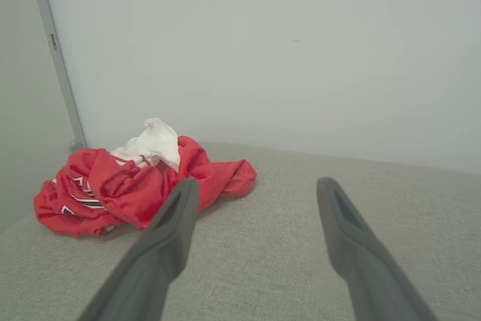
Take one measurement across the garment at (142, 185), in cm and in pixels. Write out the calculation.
Actual size ~ 25.8 cm
Edges: (34, 199), (255, 171)
Size in the image = sqrt((255 - 34)**2 + (199 - 171)**2) = 223 px
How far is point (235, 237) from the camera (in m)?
0.305
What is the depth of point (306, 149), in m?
0.709
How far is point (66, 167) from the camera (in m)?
0.306
